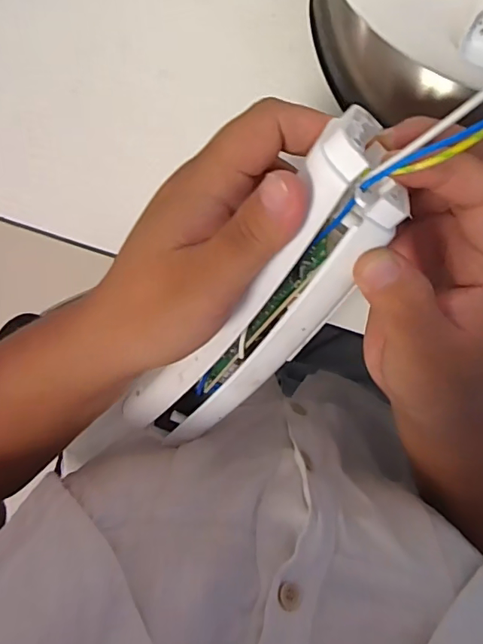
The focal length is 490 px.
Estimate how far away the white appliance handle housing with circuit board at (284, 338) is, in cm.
22.5
